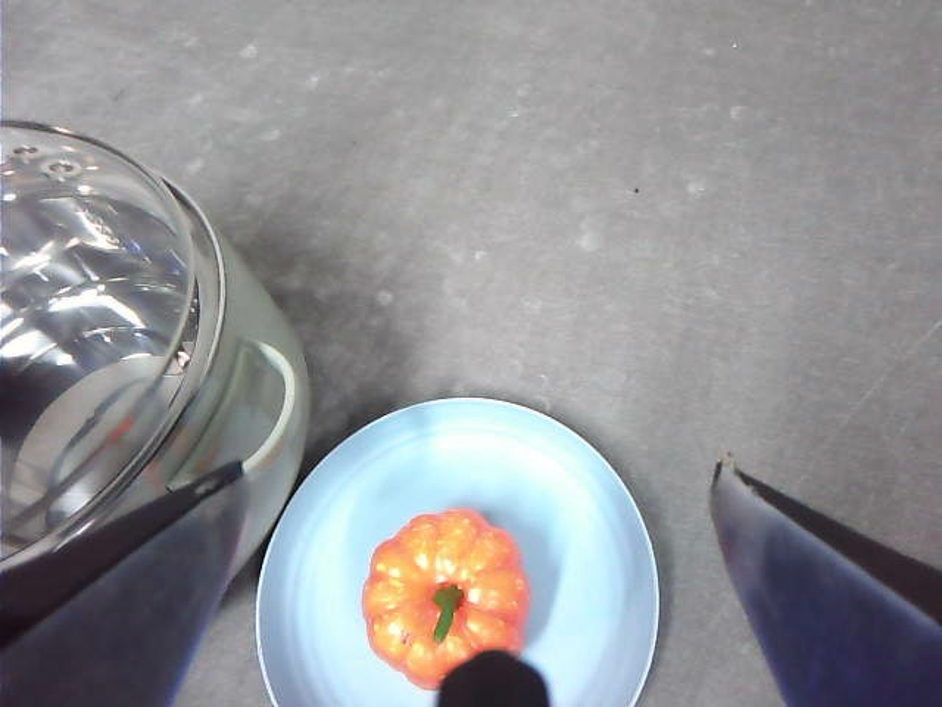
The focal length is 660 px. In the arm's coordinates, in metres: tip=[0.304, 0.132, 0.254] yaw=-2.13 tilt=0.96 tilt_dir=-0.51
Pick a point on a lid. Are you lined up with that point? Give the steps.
Lid: pixel (99, 310)
Going straight down, the gripper lands at: (507, 652)
Gap right in the image ≈ -0.246 m
Gap up in the image ≈ 0.191 m
Image right, in the arm's axes = (cos(yaw), sin(yaw)) = (cos(-2.13), sin(-2.13)) = (-0.531, -0.848)
Image up, in the arm's axes = (-sin(yaw), cos(yaw)) = (0.848, -0.531)
Move = gap right · image right + gap up · image up = -0.246 · (-0.531, -0.848) + 0.191 · (0.848, -0.531) = (0.293, 0.107) m
Target = tip + move = (0.304, 0.132) + (0.293, 0.107) = (0.597, 0.239) m
Length of the move = √(0.293² + 0.107²) = 0.312 m
Lined up (within 0.02 m)? 0.312 ≥ 0.02, so no
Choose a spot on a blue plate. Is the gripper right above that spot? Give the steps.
Blue plate: pixel (495, 457)
Going straight down, the gripper lands at: (507, 652)
Gap right in the image ≈ -0.007 m
Gap up in the image ≈ 0.108 m
Image right, in the arm's axes = (cos(yaw), sin(yaw)) = (cos(-2.13), sin(-2.13)) = (-0.531, -0.848)
Image up, in the arm's axes = (-sin(yaw), cos(yaw)) = (0.848, -0.531)
Move = gap right · image right + gap up · image up = -0.007 · (-0.531, -0.848) + 0.108 · (0.848, -0.531) = (0.095, -0.051) m
Target = tip + move = (0.304, 0.132) + (0.095, -0.051) = (0.399, 0.081) m
Length of the move = √(0.095² + (-0.051)²) = 0.108 m
Lined up (within 0.02 m)? 0.108 ≥ 0.02, so no
